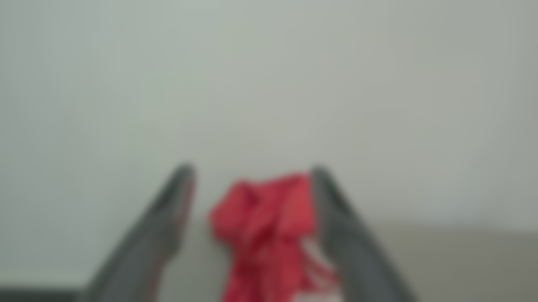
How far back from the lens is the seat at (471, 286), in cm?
40.8 cm.
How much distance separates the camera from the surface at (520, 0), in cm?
62.8 cm.
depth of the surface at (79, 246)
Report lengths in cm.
58.4 cm.
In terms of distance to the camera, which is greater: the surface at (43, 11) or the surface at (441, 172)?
The surface at (441, 172).
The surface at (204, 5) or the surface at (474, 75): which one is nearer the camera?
The surface at (204, 5).
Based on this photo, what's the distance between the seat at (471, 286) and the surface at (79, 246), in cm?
71.3 cm.
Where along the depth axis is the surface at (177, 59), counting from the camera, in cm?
50.8 cm.
